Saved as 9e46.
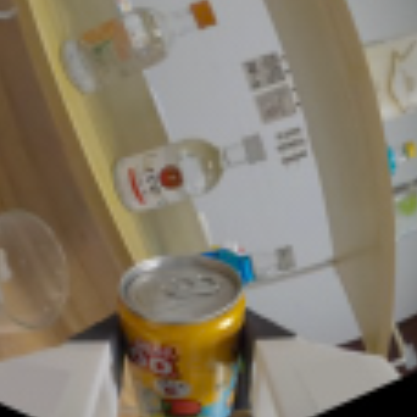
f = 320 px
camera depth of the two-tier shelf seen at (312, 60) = 22 cm
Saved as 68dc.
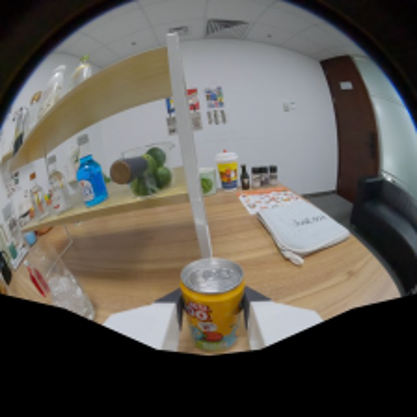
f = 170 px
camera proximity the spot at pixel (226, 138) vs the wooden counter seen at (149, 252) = The wooden counter seen at (149, 252)
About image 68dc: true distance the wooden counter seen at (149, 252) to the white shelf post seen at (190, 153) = 27 cm
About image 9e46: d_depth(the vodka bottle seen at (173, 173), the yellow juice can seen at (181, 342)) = 10 cm
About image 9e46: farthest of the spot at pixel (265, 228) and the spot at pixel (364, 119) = The spot at pixel (265, 228)
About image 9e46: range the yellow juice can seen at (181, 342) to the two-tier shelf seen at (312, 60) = 21 cm
